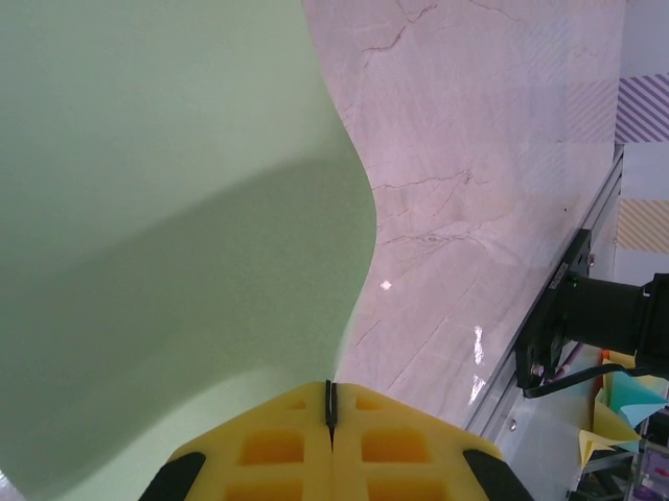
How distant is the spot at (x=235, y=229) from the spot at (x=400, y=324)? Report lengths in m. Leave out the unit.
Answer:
0.104
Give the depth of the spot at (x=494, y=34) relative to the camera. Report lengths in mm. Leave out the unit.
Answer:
219
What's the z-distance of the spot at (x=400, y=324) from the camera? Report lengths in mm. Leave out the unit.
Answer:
193
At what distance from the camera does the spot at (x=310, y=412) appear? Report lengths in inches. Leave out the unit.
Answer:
3.0
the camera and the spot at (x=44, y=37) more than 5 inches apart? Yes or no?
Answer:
no
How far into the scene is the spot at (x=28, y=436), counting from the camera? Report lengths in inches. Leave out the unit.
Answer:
3.5
